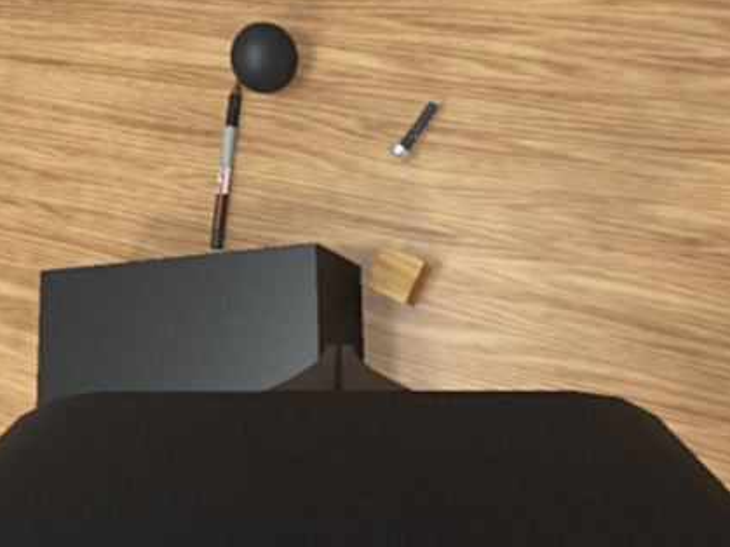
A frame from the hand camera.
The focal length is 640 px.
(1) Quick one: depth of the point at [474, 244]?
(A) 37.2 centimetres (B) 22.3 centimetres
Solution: (A) 37.2 centimetres
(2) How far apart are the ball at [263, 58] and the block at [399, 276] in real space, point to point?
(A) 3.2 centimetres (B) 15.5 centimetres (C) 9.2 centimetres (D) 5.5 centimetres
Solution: (B) 15.5 centimetres
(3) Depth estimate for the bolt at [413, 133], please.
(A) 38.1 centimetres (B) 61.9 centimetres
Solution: (A) 38.1 centimetres
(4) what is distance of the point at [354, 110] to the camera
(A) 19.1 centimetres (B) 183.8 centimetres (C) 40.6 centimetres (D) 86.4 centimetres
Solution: (C) 40.6 centimetres
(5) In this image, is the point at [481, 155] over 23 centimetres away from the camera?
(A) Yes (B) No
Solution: (A) Yes
